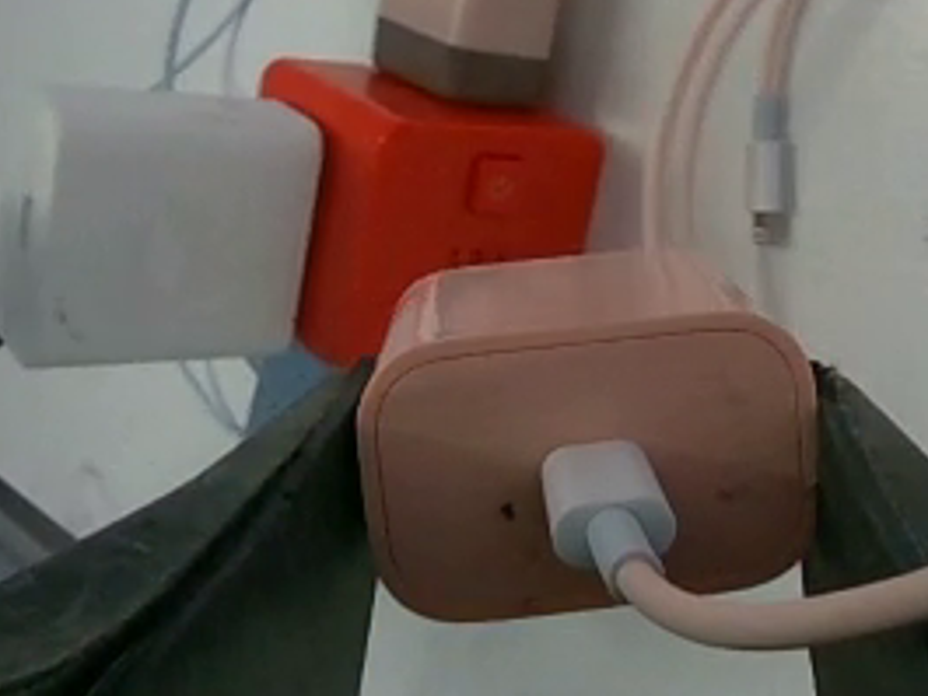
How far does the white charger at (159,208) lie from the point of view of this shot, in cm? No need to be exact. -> 26cm or so.
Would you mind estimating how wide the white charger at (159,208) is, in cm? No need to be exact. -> About 6cm across.
